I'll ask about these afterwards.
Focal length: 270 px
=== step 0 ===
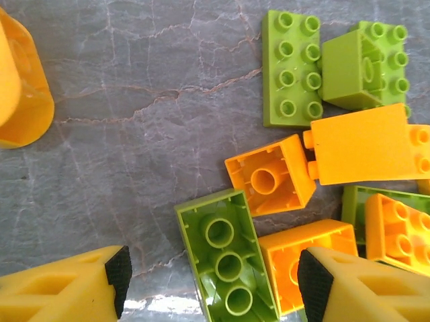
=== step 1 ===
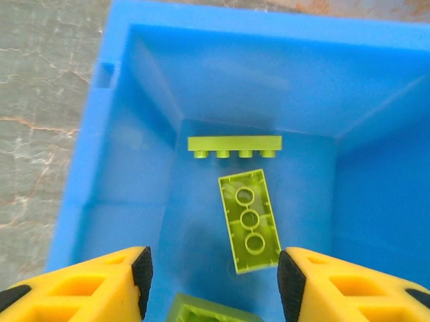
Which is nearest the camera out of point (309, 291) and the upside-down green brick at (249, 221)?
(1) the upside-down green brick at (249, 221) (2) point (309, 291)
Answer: 2
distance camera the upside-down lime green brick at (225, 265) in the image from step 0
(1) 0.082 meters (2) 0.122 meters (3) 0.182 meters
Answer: 2
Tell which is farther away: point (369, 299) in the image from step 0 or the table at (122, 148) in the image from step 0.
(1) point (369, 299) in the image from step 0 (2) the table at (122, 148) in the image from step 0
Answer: 2
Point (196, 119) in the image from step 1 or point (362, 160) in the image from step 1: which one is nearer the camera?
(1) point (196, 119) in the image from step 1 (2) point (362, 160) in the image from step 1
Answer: 2
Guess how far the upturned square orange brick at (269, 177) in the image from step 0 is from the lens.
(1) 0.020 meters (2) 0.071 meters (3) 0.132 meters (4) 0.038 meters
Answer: 3
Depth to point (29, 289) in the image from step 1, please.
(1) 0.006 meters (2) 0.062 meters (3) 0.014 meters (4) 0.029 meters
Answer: 2
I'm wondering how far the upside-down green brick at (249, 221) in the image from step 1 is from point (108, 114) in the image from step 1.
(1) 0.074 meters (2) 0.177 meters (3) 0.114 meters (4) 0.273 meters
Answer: 3
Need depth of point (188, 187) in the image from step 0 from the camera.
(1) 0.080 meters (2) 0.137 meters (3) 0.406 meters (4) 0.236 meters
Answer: 2
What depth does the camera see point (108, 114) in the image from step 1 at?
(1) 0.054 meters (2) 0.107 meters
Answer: 2
